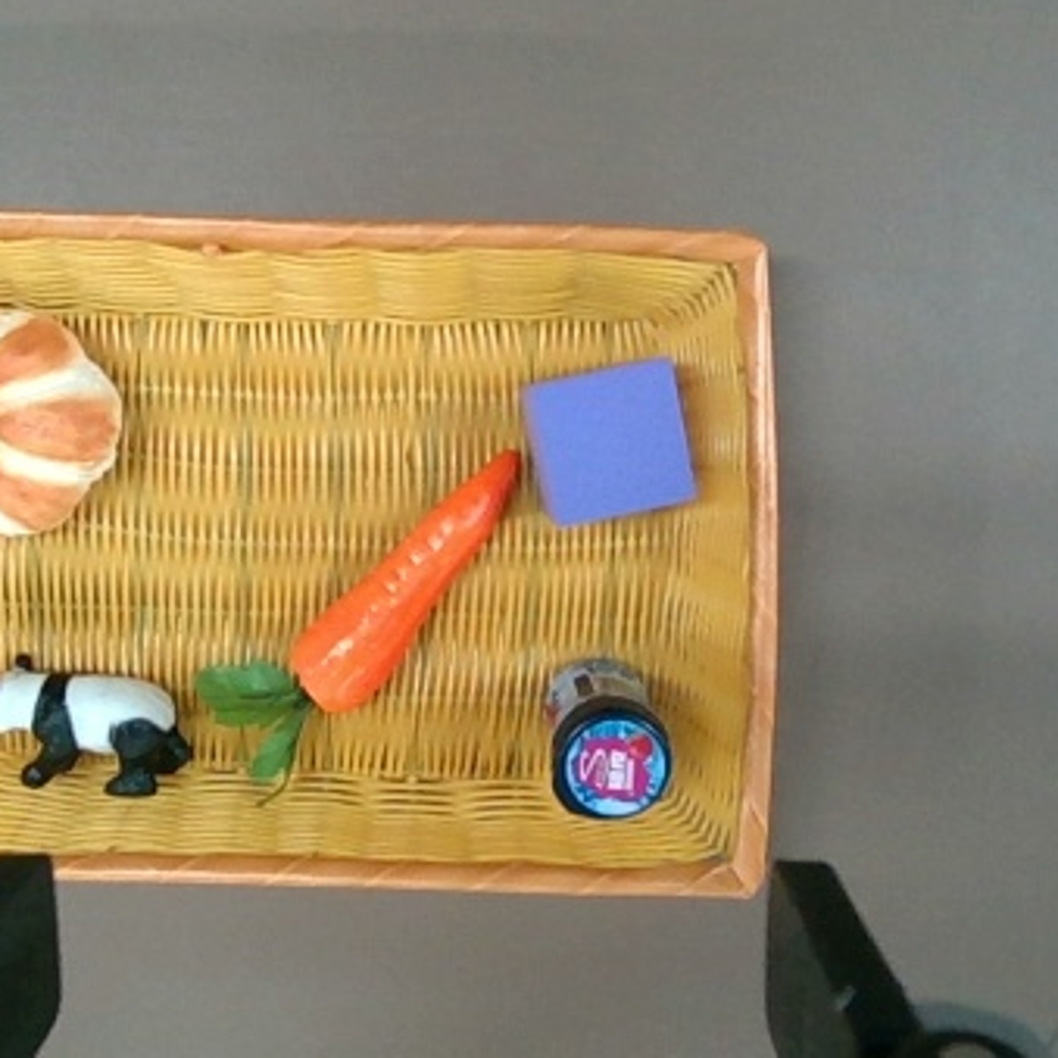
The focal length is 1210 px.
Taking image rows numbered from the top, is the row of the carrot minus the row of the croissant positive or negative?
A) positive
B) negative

A) positive

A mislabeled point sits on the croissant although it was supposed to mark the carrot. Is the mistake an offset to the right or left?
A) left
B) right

A) left

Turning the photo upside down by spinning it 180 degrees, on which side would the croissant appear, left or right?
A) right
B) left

A) right

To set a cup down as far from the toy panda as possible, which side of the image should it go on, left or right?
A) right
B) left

A) right

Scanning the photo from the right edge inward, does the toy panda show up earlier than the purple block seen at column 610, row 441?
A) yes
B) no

B) no

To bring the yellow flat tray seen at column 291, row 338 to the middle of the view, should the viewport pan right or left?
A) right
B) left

B) left

